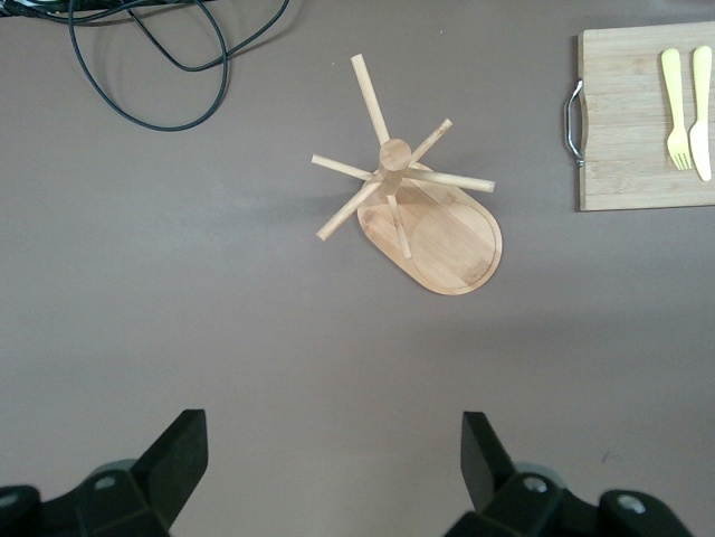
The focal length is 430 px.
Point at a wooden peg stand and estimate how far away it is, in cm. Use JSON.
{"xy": [418, 212], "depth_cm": 60.5}
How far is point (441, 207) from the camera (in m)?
0.60
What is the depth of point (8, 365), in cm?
64.9
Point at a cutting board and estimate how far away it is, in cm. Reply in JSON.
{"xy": [642, 123], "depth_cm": 57.9}
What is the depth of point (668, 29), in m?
0.57
